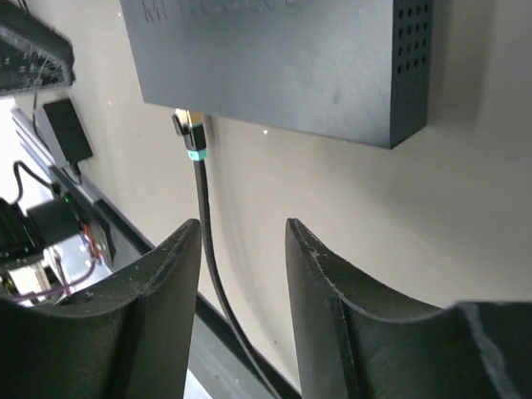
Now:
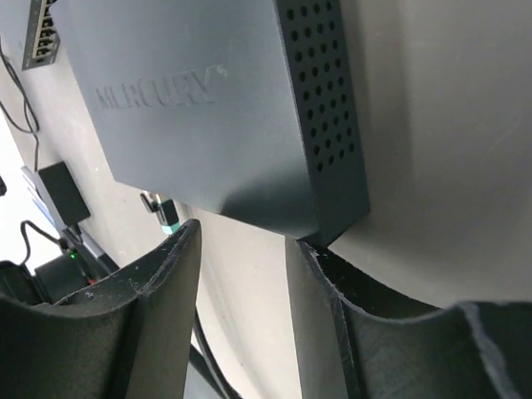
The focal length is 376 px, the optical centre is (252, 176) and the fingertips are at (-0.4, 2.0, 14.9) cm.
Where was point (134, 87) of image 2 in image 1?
out of view
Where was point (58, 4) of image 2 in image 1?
out of view
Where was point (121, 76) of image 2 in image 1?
out of view
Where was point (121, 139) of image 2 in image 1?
[164, 55]
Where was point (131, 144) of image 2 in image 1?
[176, 59]
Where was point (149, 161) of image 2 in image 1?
[196, 75]
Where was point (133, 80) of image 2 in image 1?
out of view
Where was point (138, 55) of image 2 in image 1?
out of view
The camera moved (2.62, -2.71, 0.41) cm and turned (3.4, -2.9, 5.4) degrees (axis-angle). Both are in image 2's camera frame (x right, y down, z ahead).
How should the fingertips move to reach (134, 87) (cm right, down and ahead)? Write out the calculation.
Same point in image 1: out of view, so can't triangulate
Estimated depth ≈ 15.7 cm
Right of the camera = (x - centre x) · depth / focal length = (134 - 252) · 15.7 / 376 = -4.9 cm
Down from the camera = (y - centre y) · depth / focal length = (87 - 176) · 15.7 / 376 = -3.7 cm
From the fingertips = (right, down, depth) - fingertips = (-4.9, -3.7, 15.7) - (-0.4, 2.0, 14.9) = (-4.5, -5.7, 0.8) cm
Would closing now pinch that exact spot? no
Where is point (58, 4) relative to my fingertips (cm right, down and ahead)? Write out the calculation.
Same point in image 1: out of view, so can't triangulate
Estimated depth ≈ 18.4 cm
Right of the camera = (x - centre x) · depth / focal length = (58 - 252) · 18.4 / 376 = -9.5 cm
Down from the camera = (y - centre y) · depth / focal length = (4 - 176) · 18.4 / 376 = -8.4 cm
From the fingertips = (right, down, depth) - fingertips = (-9.5, -8.4, 18.4) - (-0.4, 2.0, 14.9) = (-9.1, -10.4, 3.5) cm
Would closing now pinch that exact spot? no
